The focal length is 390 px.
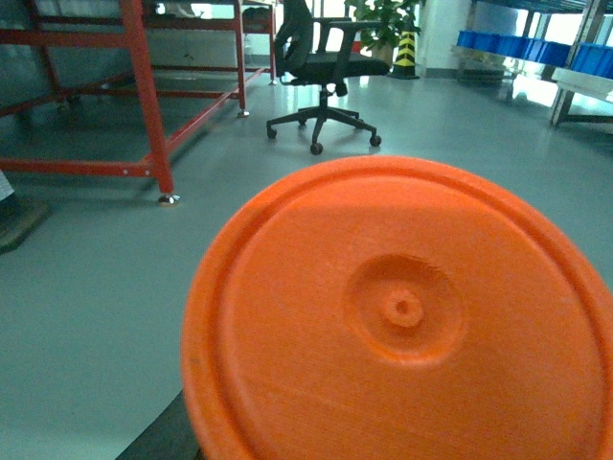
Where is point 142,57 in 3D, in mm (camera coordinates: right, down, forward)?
(-532, -569, 1193)

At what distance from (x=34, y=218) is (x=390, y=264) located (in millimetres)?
1543

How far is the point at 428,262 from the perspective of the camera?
0.077m

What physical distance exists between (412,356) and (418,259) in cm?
1.9

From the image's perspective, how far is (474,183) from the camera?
7.9cm

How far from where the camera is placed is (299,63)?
1.870 m

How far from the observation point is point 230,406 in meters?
0.067

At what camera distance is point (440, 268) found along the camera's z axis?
0.252 ft

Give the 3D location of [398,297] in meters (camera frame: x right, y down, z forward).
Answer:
(0.016, 0.011, 0.074)

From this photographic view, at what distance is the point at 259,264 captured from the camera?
0.078 m

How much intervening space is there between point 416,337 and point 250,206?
0.042 metres

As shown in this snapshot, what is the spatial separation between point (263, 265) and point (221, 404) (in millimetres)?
26

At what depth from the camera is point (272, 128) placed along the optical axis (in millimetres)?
2207

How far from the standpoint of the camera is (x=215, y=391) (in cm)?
6.8

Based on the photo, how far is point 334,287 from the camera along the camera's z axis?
76mm

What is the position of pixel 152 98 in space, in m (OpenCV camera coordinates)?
(-0.530, -0.468, 1.267)

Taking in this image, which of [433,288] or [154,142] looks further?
[154,142]

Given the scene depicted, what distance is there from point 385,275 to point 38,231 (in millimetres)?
1508

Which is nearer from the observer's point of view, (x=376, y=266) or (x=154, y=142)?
(x=376, y=266)

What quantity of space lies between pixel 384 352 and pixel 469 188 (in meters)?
0.037
